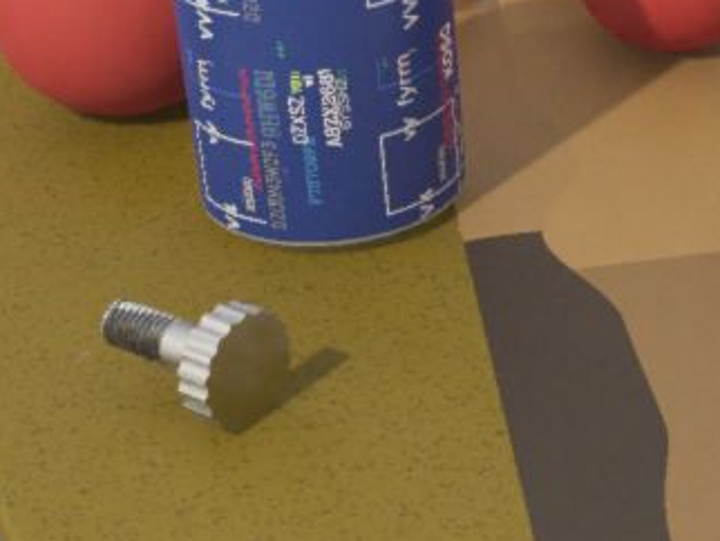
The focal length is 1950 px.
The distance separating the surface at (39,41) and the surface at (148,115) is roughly 49 mm.
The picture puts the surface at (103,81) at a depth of 580 mm.
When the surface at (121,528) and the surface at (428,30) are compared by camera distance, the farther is the surface at (428,30).
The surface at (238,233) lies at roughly 529 mm from the camera.
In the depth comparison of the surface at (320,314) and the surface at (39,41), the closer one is the surface at (320,314).
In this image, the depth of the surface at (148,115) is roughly 613 mm.
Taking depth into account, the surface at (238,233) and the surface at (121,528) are 123 mm apart.
